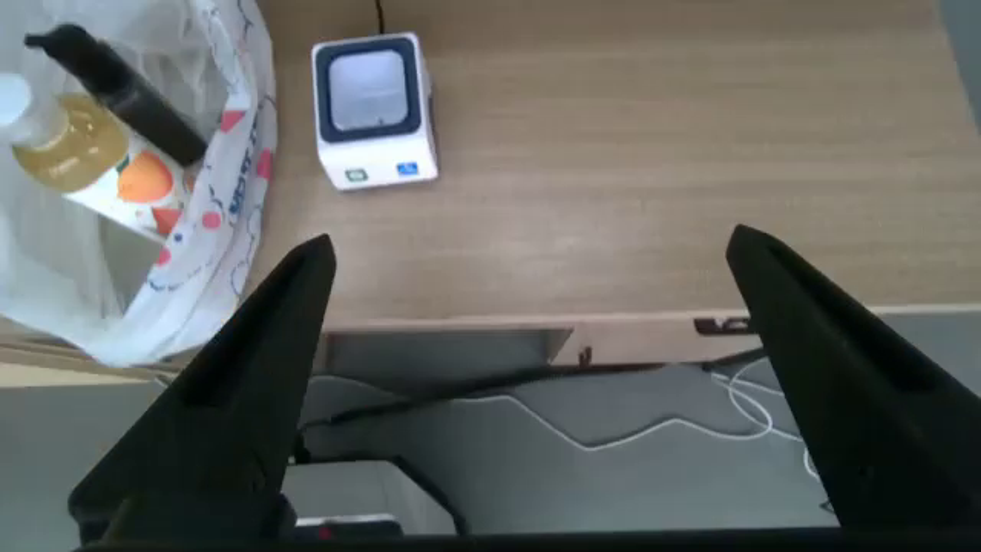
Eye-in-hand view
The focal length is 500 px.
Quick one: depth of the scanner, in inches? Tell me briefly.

Maybe 16.1 inches.

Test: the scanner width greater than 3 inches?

Yep

